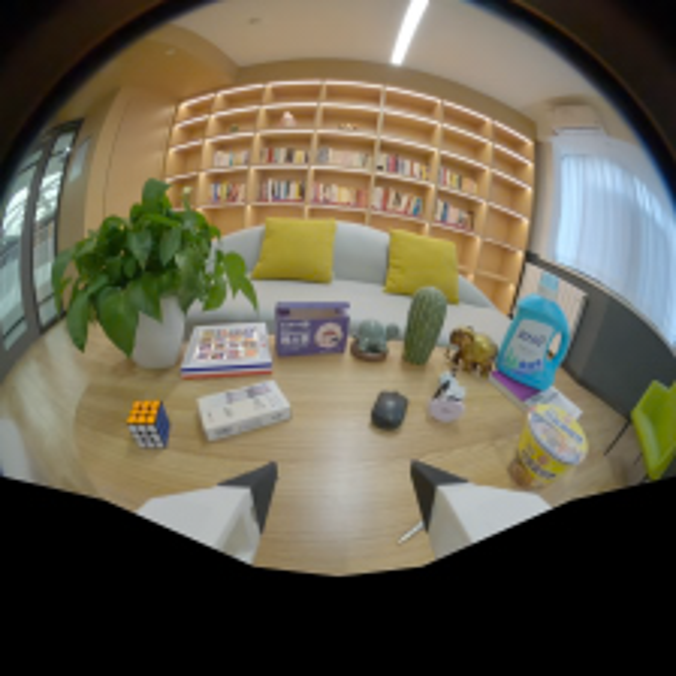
### Between the colourful book @ 227,348 and the white pot @ 158,339, which is further from where the shot was taken?
[a] the white pot [b] the colourful book
[b] the colourful book

### How far is the white box @ 242,408 from the green cactus @ 424,324?
[a] 402 mm [b] 192 mm
[a] 402 mm

### I'm trying to tell which is farther from the camera, the leafy green plant @ 143,264 or the dark mouse @ 390,408.
[a] the leafy green plant [b] the dark mouse
[b] the dark mouse

### How far is the wooden table @ 324,454 from where the picture was taken?
[a] 185 mm [b] 356 mm
[b] 356 mm

### Now determine: the blue detergent bottle @ 532,342 or the white box @ 242,408, which is farther from the camera?
[a] the blue detergent bottle [b] the white box
[a] the blue detergent bottle

